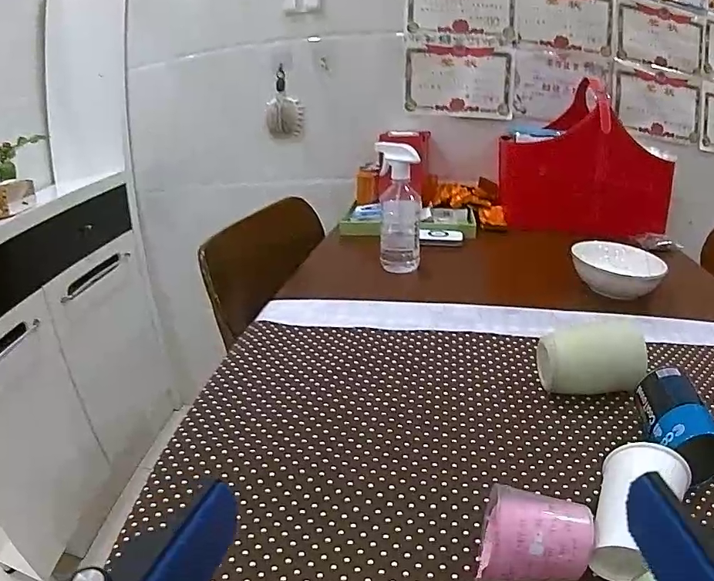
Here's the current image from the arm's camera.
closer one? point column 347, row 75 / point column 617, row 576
point column 617, row 576
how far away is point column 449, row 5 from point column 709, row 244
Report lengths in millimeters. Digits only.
912
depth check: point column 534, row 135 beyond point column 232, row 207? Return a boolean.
false
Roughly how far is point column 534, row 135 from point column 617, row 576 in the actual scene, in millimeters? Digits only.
956
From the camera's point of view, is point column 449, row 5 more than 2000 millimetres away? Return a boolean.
false
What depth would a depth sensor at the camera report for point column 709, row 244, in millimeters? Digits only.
976
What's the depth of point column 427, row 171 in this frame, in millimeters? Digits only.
1202
